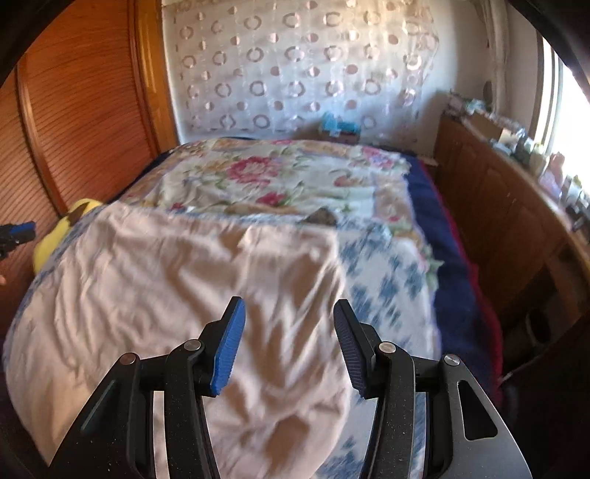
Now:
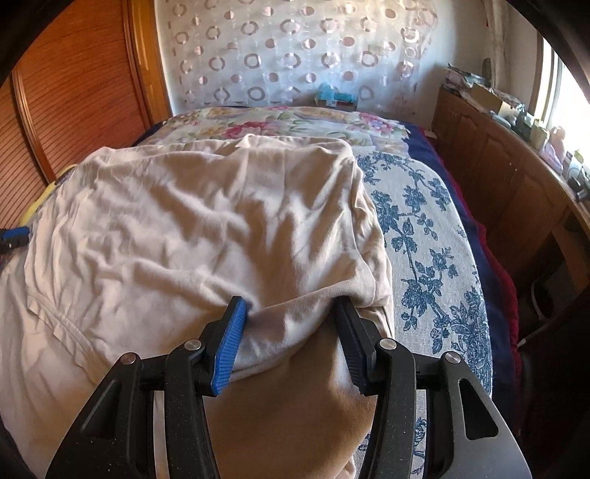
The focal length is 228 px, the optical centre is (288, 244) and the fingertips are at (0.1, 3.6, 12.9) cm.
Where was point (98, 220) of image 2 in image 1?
[124, 293]
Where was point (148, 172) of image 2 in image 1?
[163, 253]
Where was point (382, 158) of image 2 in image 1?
[367, 243]
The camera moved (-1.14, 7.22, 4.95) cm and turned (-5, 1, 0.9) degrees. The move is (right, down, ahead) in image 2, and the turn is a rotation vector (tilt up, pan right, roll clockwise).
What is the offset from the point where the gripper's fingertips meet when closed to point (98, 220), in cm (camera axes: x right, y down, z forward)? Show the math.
Same point in image 1: (124, 293)
Lens distortion: too large to triangulate
Depth ≈ 18.7 cm
Right of the camera ≈ -21.2 cm
Down from the camera ≈ -2.7 cm
From the fingertips = (right, down, depth) - fingertips = (-21.2, -2.7, 18.7) - (0.1, 3.6, 12.9) = (-21.3, -6.3, 5.8) cm
Would closing now pinch that exact spot? no
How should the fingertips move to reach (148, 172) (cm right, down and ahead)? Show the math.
Same point in image 1: (163, 253)
Lens distortion: too large to triangulate
Depth ≈ 21.7 cm
Right of the camera ≈ -16.2 cm
Down from the camera ≈ -8.3 cm
From the fingertips = (right, down, depth) - fingertips = (-16.2, -8.3, 21.7) - (0.1, 3.6, 12.9) = (-16.3, -11.9, 8.8) cm
Would closing now pinch that exact spot? no
